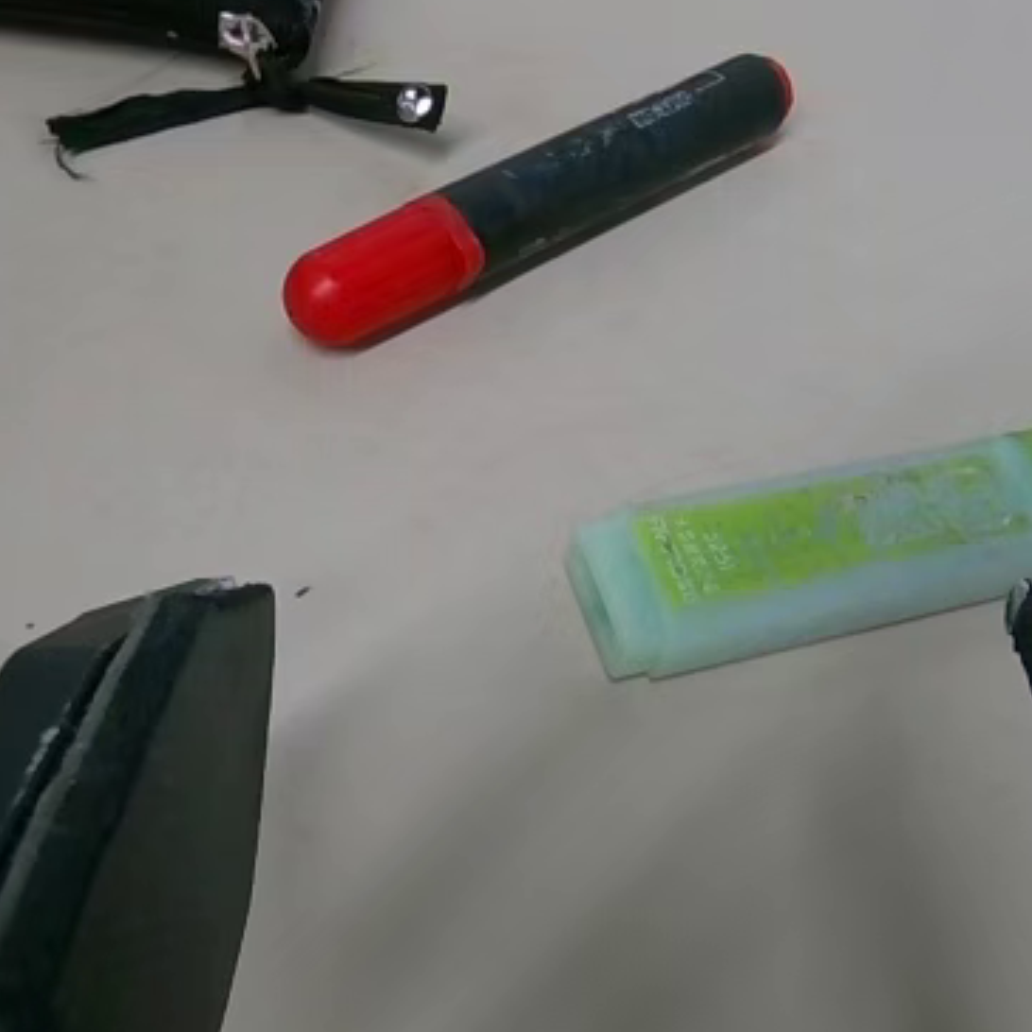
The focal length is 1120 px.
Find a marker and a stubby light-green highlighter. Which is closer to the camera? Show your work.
Marker: pixel (474, 231), depth: about 19.9 cm
Stubby light-green highlighter: pixel (741, 571), depth: about 16.9 cm
Compare the depths: 16.9 < 19.9
Closer: stubby light-green highlighter
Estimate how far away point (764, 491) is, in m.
0.178
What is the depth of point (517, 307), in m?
0.205
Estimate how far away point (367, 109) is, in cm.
22.7
